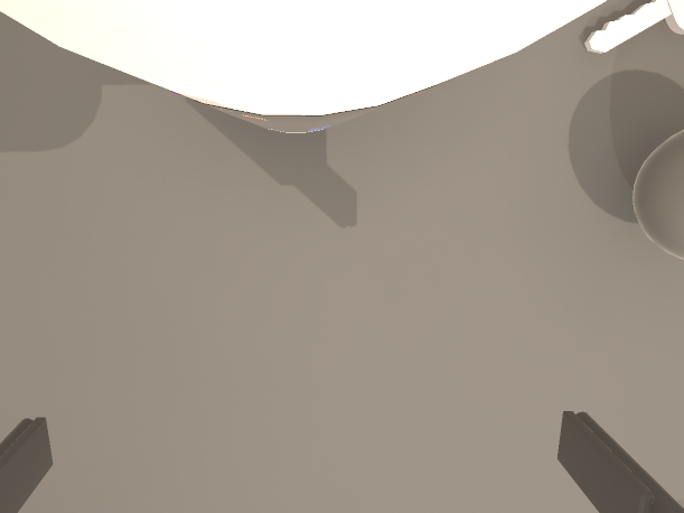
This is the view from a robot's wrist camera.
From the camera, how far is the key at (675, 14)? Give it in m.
0.155 m
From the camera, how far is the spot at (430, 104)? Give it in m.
0.158 m
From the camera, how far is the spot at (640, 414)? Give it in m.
0.187 m
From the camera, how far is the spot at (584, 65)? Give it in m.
0.159 m
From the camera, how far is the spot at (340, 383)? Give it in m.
0.175 m
